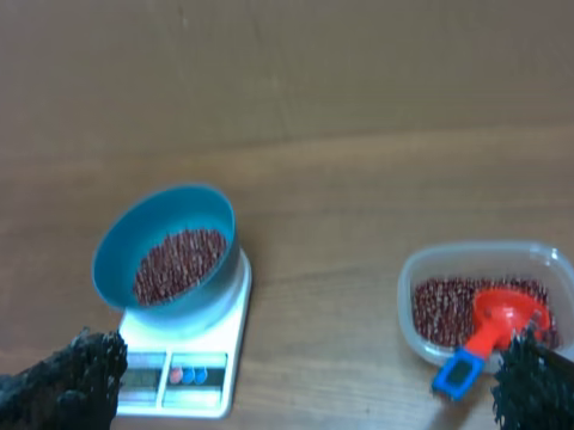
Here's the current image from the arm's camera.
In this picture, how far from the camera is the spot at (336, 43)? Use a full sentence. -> The camera sees the spot at (336, 43) at a depth of 52.2 cm.
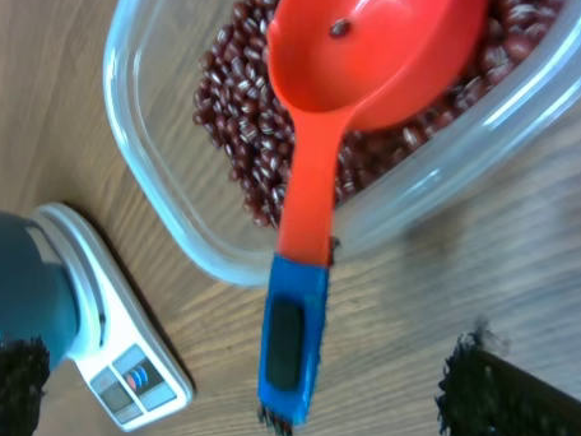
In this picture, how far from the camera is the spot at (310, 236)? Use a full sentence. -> The camera sees the spot at (310, 236) at a depth of 11.6 cm.
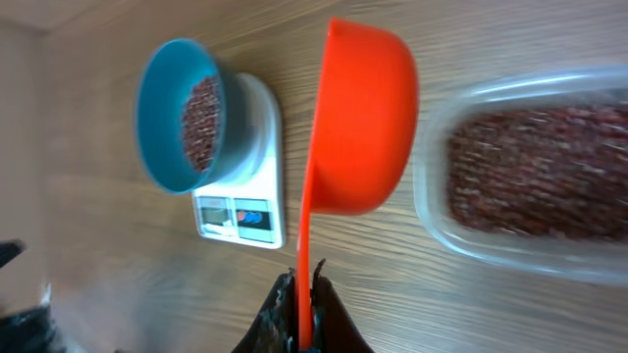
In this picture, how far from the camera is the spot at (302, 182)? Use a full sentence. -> The camera sees the spot at (302, 182) at a depth of 37.9 cm.
